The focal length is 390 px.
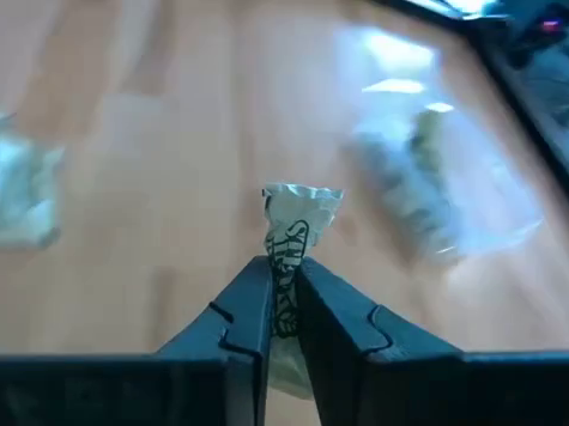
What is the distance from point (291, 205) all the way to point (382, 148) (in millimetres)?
202

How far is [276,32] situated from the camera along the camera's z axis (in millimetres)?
378

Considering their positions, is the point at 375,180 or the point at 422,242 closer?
the point at 422,242

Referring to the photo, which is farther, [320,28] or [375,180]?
[320,28]

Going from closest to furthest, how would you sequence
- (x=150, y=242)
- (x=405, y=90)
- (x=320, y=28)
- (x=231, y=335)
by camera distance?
(x=231, y=335)
(x=150, y=242)
(x=405, y=90)
(x=320, y=28)

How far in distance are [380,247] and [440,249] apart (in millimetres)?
43

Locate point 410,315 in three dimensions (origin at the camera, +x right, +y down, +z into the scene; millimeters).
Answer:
(78, 64, 251)

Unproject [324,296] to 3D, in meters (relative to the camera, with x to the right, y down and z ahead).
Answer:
(0.008, 0.017, 0.082)

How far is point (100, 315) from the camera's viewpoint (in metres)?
0.173

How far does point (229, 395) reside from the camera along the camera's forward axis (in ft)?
0.114

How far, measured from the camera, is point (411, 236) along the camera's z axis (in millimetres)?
284

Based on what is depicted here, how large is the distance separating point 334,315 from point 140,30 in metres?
0.302

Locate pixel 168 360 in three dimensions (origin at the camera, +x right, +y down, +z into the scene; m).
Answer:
(-0.010, 0.013, 0.034)

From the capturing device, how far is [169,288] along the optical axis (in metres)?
0.194

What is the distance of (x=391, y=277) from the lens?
10.32 inches

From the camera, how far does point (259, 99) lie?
1.012 feet

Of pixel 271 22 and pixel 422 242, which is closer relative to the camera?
pixel 422 242

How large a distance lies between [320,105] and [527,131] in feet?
0.941

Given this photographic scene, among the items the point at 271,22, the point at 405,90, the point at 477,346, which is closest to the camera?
the point at 477,346

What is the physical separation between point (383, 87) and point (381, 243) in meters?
0.127

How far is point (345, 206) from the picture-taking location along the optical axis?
0.281m

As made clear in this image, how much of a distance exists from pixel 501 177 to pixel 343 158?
186mm

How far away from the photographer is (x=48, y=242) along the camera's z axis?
180mm
